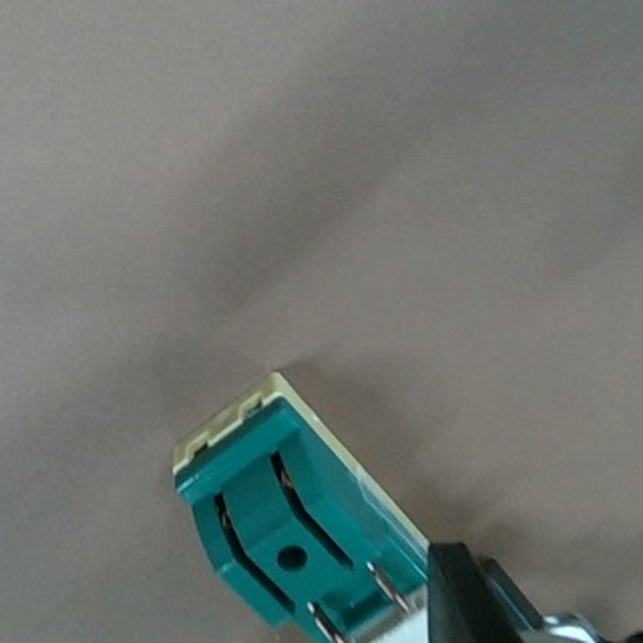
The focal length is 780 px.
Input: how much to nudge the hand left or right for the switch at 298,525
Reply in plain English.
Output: Taken left-right from the claw, the switch at 298,525 is located 0.9 inches to the right.
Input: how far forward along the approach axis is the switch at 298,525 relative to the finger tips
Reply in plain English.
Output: Along the tool axis, the switch at 298,525 sits beyond the tool tip by 1.9 inches.
